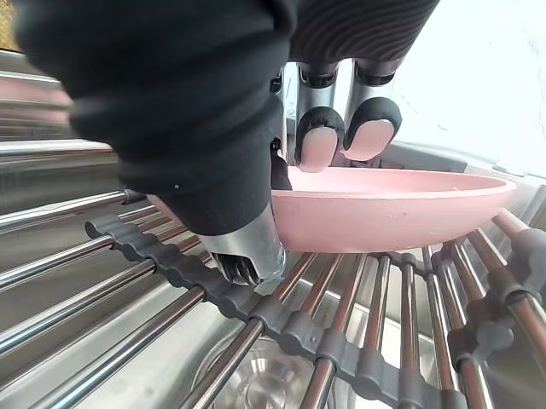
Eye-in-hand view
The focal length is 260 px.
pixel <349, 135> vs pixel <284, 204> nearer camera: Pixel <284, 204>
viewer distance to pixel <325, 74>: 11 cm
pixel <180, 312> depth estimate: 12 cm
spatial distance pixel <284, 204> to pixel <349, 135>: 7 cm
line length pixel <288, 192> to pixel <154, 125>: 5 cm
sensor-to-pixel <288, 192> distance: 9 cm
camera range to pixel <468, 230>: 10 cm
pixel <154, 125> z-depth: 5 cm
